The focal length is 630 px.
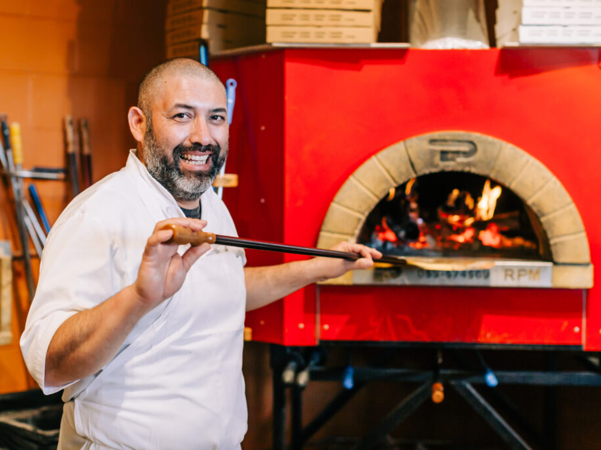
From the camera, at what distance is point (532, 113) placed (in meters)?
2.47

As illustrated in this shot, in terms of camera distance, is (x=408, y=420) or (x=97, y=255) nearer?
(x=97, y=255)

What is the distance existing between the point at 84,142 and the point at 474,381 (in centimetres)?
218

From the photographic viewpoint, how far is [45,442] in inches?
99.6

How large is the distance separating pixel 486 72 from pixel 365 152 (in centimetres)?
57

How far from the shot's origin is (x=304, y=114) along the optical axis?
99.9 inches

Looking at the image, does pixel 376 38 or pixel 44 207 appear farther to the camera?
pixel 44 207

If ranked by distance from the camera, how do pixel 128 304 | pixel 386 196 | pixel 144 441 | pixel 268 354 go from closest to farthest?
pixel 128 304 < pixel 144 441 < pixel 386 196 < pixel 268 354

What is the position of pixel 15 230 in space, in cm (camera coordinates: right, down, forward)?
(-137, 3, 307)

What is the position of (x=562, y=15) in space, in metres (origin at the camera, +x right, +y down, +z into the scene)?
(1.01, -0.81, 2.41)

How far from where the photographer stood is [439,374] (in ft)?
8.38

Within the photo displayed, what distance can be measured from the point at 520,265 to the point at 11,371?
242 cm

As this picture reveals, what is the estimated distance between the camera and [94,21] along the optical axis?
129 inches

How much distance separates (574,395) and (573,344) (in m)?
0.98

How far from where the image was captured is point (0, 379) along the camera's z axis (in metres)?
3.07

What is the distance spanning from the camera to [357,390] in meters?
3.03

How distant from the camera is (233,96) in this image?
2660 mm

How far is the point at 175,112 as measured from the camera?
164 cm

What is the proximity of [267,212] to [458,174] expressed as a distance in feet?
3.28

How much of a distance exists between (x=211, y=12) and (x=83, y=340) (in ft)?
6.38

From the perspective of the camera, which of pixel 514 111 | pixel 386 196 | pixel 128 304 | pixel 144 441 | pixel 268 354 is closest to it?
pixel 128 304

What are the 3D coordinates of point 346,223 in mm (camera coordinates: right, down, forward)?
(181, -8, 2502)

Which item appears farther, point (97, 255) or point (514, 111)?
point (514, 111)
